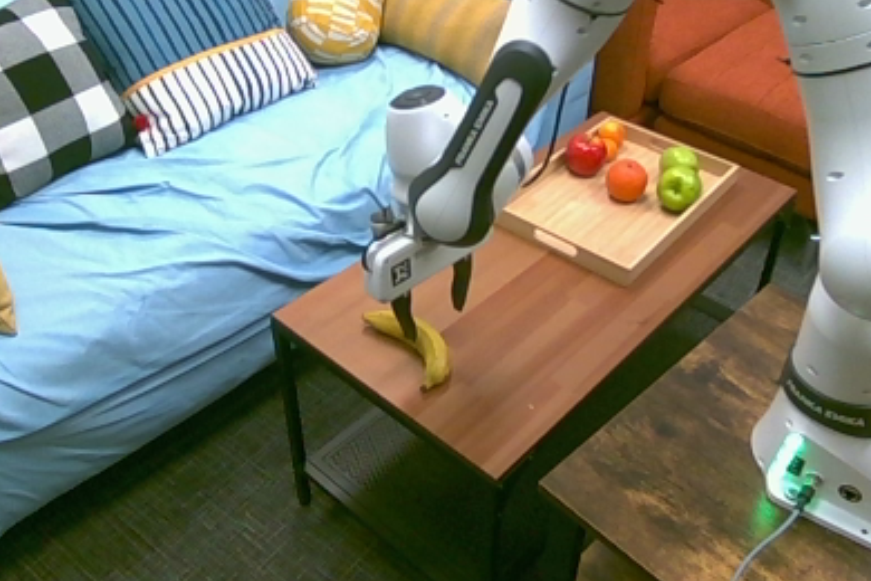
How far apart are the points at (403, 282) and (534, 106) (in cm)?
34.4
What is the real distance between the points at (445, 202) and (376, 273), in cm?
19.4
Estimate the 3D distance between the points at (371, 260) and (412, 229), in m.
0.063
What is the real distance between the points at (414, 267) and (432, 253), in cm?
3.1
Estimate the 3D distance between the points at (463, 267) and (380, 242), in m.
0.163
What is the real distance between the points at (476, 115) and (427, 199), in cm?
11.5
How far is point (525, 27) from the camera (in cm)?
86.5
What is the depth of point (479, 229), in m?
0.957
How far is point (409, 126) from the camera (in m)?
1.025
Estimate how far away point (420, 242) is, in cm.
112.0
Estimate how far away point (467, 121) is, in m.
0.907
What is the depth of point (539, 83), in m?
0.865
